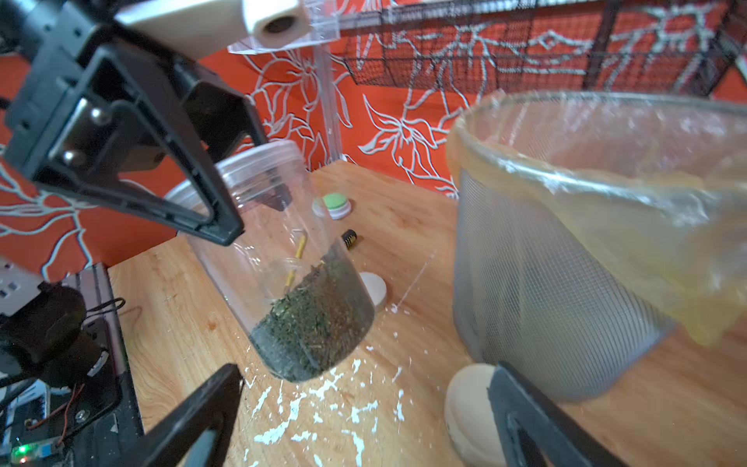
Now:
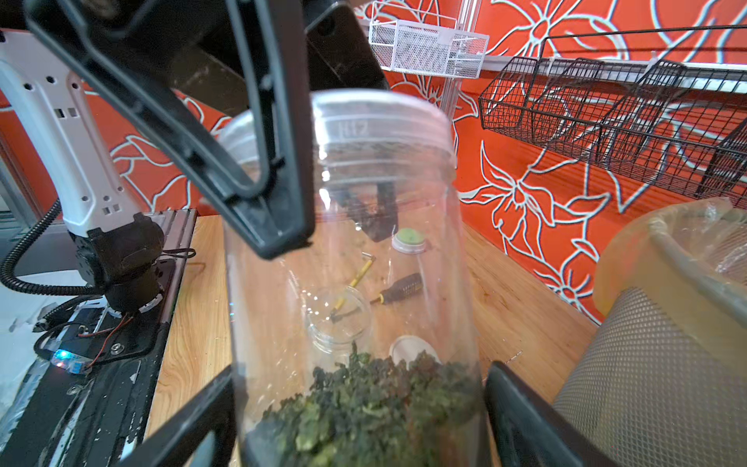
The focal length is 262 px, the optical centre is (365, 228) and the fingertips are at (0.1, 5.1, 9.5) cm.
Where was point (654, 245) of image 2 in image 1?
[458, 138]
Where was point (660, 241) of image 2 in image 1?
[459, 134]
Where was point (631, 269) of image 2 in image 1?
[456, 158]
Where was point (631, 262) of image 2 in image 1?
[455, 153]
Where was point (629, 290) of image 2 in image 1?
[462, 174]
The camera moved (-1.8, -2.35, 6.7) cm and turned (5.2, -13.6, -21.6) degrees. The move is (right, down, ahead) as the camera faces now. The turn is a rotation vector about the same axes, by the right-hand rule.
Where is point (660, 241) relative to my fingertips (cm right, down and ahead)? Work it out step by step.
In image 1: (459, 134)
Lens distortion: small
With the camera's turn undone = (459, 134) rotated by (-5.2, 13.6, 21.6) degrees = (561, 206)
Parallax in x = 561 - 660 = -99 px
Pixels from centre = 561 - 365 = 196 px
Depth = (focal length * move right - pixels from centre * move ahead) / parallax = (262 * (-1.8) - 196 * 6.7) / (-99) = (-471.6 - 1313.2) / (-99) = -1784.8 / (-99) = 18.0 cm
Right of the camera = (x - centre x) * depth / focal length = (660 - 365) * 18.0 / 262 = 20.3 cm
Down from the camera = (y - centre y) * depth / focal length = (241 - 228) * 18.0 / 262 = 0.9 cm
Offset = (right, down, depth) - fingertips = (20.3, 0.9, 18.0) - (0.1, 5.1, 9.5) = (20.2, -4.2, 8.5) cm
Between the fingers? no
